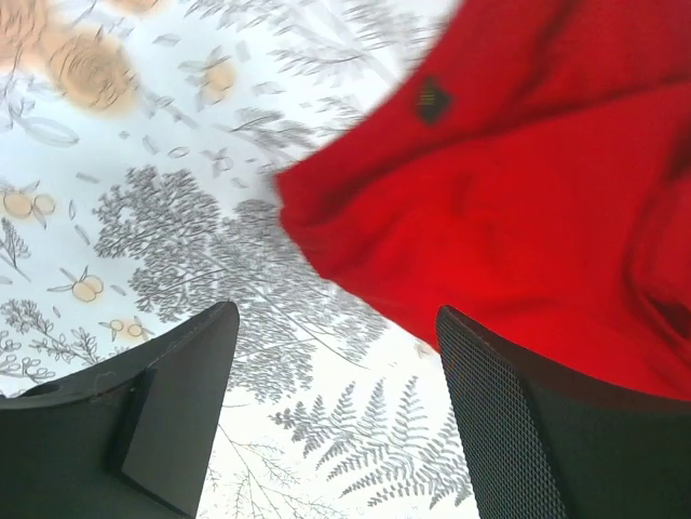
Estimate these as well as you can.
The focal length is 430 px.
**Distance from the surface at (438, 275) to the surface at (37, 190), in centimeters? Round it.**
19 cm

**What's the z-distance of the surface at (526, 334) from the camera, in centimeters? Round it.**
23 cm

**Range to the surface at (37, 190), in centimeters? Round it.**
18 cm

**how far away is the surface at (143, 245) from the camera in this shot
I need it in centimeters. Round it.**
20 cm

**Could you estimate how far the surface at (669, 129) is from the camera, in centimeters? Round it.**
20 cm

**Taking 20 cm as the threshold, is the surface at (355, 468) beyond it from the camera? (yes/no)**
Yes

